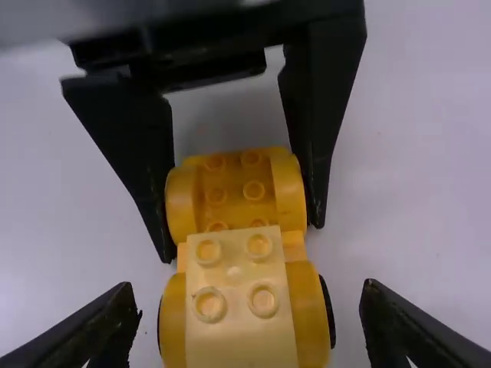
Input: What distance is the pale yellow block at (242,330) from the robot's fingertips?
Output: Distance is 0.010 meters.
